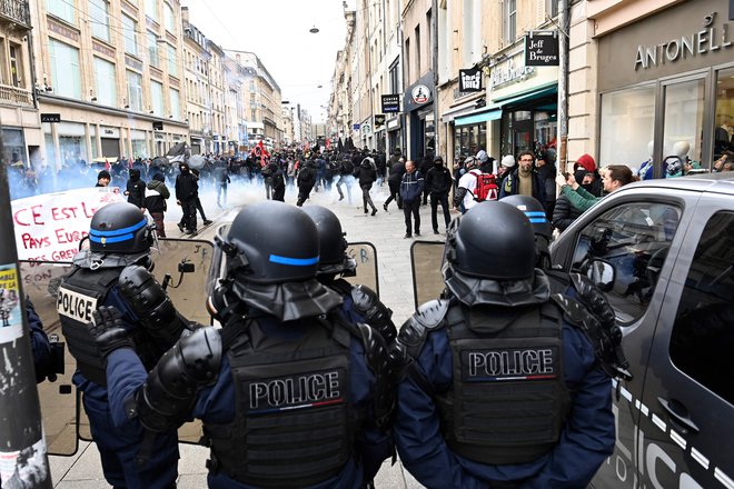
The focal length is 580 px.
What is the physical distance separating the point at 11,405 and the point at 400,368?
1290 mm

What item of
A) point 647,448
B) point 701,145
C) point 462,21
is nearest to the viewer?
point 647,448

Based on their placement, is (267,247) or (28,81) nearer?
(267,247)

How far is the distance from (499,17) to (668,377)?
44.2ft

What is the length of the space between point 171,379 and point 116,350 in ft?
1.45

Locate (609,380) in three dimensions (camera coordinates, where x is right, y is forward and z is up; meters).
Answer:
(0.79, 1.90, -0.44)

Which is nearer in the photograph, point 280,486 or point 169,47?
point 280,486

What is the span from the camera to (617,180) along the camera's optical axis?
5.27 meters

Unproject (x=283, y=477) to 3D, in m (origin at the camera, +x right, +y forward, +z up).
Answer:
(-0.25, 1.76, -0.70)

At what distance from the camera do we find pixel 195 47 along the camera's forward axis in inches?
2334

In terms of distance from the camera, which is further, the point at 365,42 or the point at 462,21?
the point at 365,42

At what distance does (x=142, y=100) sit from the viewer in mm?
41688

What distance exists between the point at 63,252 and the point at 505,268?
6282 millimetres

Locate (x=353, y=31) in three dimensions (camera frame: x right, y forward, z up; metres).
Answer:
(-1.52, 63.31, 23.22)

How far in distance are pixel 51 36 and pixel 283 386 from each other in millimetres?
31614

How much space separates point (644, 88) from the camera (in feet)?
27.3

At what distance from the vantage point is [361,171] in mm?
16672

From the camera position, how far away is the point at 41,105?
26500mm

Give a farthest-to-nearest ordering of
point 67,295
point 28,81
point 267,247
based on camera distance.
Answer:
point 28,81
point 67,295
point 267,247

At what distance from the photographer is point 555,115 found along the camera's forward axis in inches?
517

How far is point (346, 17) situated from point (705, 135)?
66.8 metres

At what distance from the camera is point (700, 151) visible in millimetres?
7273

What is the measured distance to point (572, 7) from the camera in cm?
998
